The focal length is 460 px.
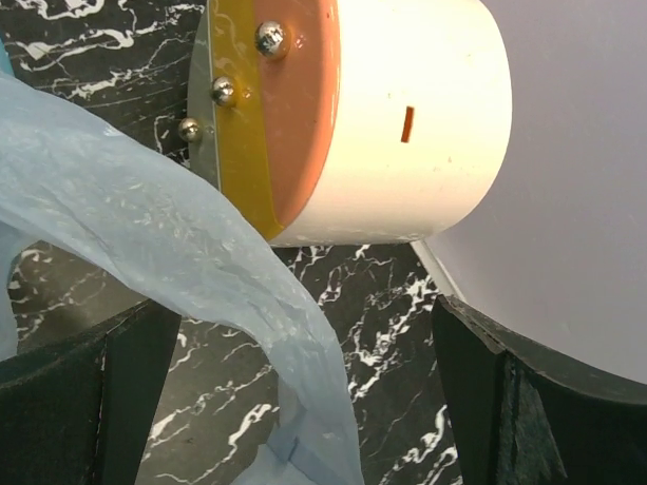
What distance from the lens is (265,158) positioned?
0.310m

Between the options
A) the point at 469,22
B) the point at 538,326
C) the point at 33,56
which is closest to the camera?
the point at 469,22

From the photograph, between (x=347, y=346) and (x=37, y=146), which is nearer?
(x=37, y=146)

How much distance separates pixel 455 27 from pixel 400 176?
113mm

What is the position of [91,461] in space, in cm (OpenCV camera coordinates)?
(-4.9, 4.6, 9.4)

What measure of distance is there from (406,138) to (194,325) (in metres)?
0.268

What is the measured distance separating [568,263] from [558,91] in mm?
197

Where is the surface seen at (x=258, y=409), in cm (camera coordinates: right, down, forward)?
(-6.5, 16.7, 45.2)

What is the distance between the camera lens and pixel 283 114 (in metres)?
0.289

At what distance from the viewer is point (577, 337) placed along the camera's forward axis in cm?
56.0

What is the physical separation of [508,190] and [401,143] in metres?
0.269

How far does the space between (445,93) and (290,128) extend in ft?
0.350

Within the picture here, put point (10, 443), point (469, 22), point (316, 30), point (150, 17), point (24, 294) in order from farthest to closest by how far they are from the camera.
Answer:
point (150, 17) > point (24, 294) > point (469, 22) > point (316, 30) > point (10, 443)

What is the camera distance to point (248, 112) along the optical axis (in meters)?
0.327

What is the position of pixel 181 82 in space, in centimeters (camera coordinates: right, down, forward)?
(-14.5, -16.3, 46.9)

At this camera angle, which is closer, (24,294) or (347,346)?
(24,294)

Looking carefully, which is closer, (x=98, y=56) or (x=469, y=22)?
(x=469, y=22)

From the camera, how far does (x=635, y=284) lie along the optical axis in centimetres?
47.1

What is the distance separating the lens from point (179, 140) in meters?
0.458

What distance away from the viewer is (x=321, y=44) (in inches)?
10.09

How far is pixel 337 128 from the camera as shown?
259 millimetres

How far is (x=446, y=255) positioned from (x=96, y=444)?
572mm

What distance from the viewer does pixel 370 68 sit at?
0.871 ft
